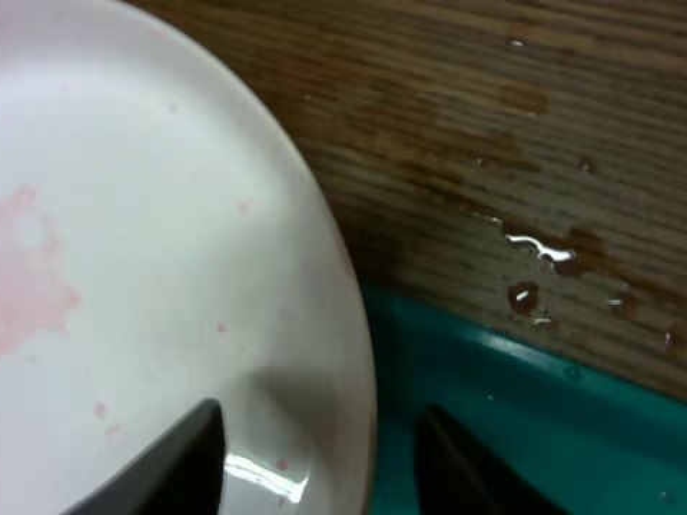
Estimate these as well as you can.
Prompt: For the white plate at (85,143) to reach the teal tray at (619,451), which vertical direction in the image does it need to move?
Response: down

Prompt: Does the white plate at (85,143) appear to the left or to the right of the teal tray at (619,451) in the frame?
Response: left

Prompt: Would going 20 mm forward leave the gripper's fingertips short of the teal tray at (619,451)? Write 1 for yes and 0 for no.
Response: 0

